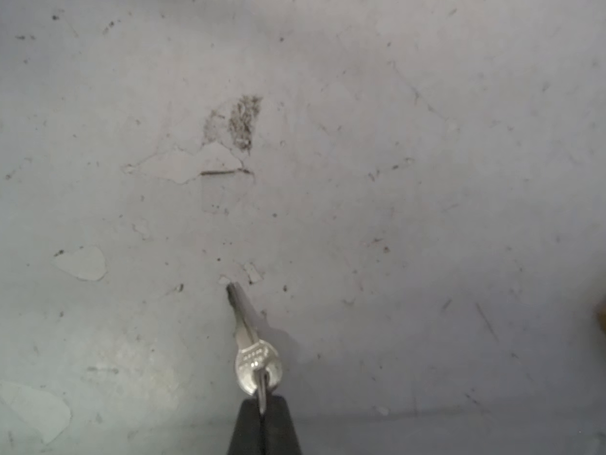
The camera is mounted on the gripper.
Going straight from the small key located at (x=251, y=349) to point (x=206, y=1) covers 11.3cm.
The distance from the camera to the small key located at (x=251, y=349) is 10.3cm.
The picture puts point (x=568, y=86) at a depth of 12.2cm.
The segment joining point (x=53, y=190) and point (x=100, y=107) has a length of 3.1cm.
The z-distance from the camera to point (x=100, y=107) is 10.6cm.
The estimated depth of point (x=428, y=285) from the camera is 11.2cm.
